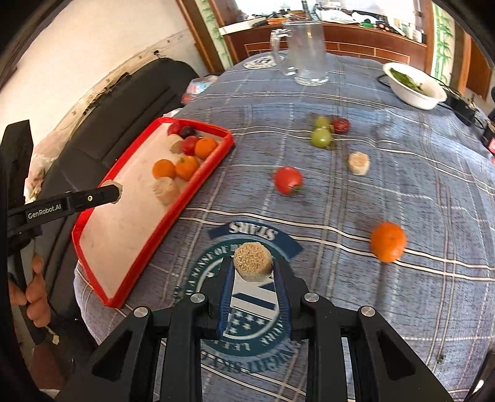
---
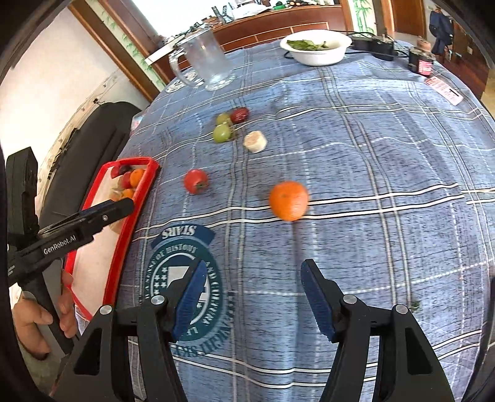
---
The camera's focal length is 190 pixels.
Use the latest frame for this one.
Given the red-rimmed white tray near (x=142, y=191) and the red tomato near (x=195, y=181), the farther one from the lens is the red-rimmed white tray.
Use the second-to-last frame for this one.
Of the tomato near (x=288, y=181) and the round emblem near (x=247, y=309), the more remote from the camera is the tomato.
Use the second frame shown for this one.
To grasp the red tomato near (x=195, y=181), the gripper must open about 3.3cm.
